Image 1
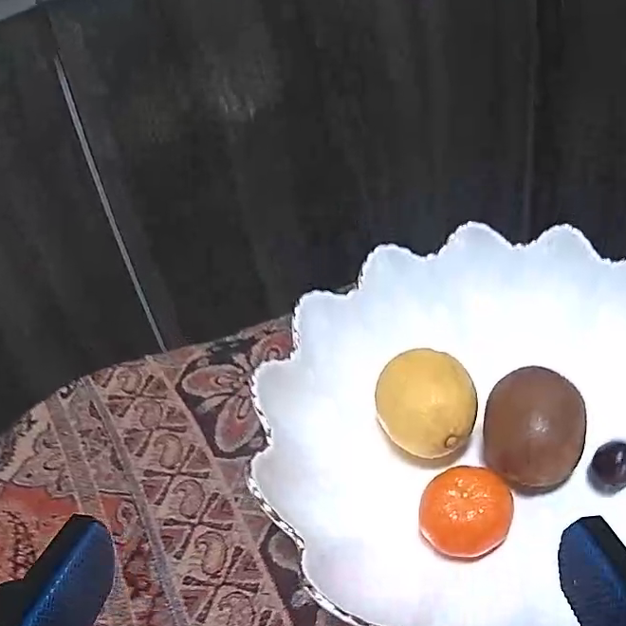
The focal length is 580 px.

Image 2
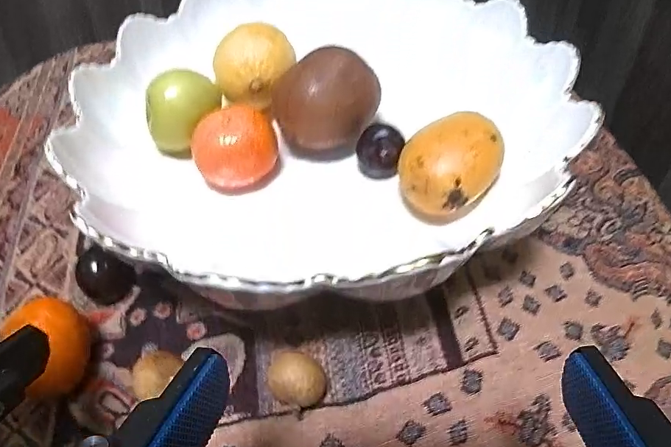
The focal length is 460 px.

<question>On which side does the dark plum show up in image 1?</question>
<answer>right</answer>
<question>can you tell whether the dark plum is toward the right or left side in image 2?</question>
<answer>left</answer>
